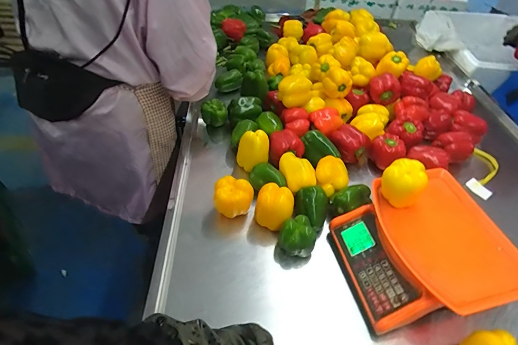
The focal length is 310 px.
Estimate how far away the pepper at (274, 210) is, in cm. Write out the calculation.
Edge pixels: (273, 182), (273, 231)
Real size: about 11.1 cm
Apparent size = 231 - 182 = 49 px
Depth = focal length * real size / apparent size = 310 * 11.1 / 49 = 70.2 cm
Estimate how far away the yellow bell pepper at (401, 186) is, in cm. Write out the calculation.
Edge pixels: (404, 157), (404, 207)
Real size: about 9.9 cm
Apparent size = 207 - 157 = 50 px
Depth = focal length * real size / apparent size = 310 * 9.9 / 50 = 61.4 cm
